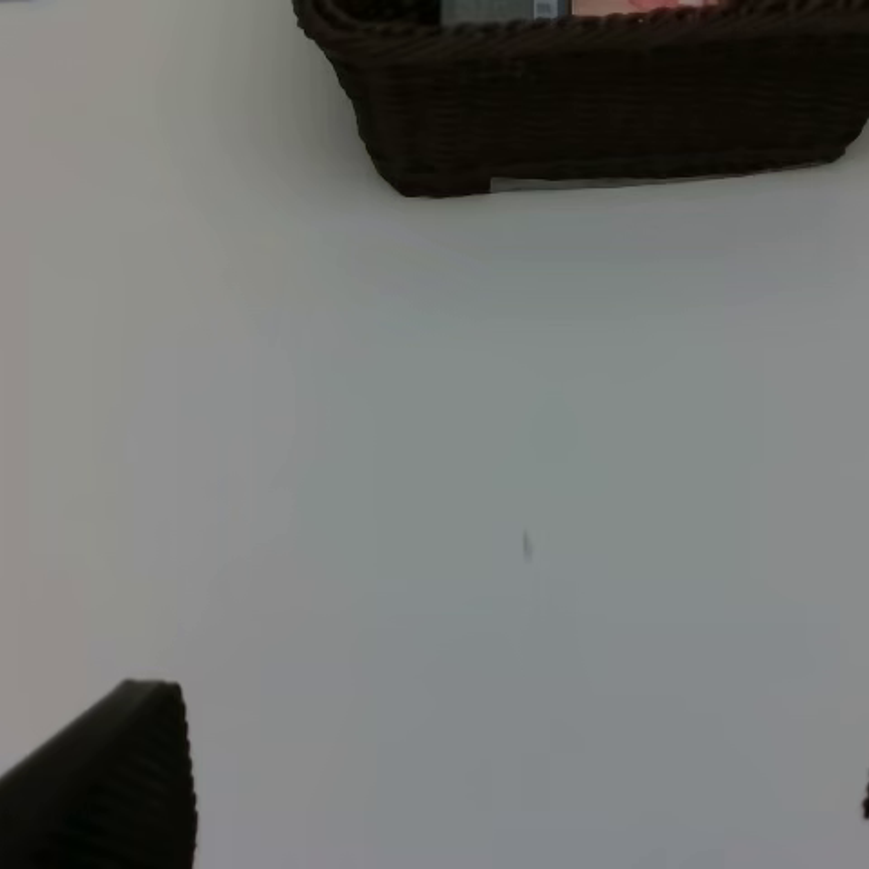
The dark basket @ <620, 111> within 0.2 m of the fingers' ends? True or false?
false
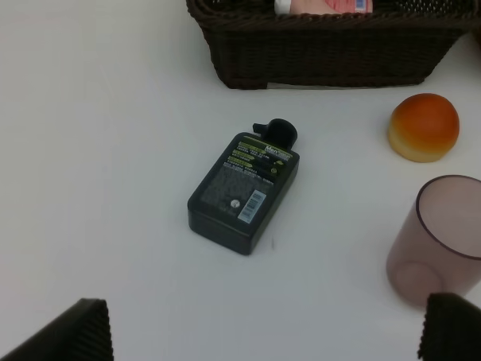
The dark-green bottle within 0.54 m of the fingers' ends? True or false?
true
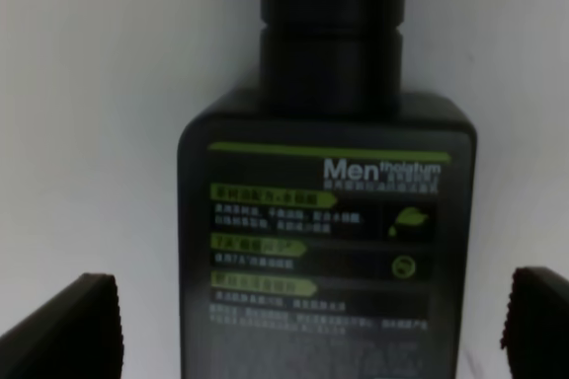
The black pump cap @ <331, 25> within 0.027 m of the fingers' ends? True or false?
false
